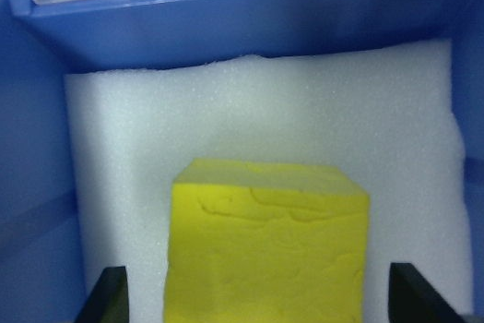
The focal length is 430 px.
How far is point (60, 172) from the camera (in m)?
0.183
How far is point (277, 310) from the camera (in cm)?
12.9
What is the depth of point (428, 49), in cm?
18.2
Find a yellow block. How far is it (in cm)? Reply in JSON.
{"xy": [264, 255], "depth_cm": 12.8}
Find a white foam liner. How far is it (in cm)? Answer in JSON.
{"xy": [275, 113], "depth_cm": 18.8}
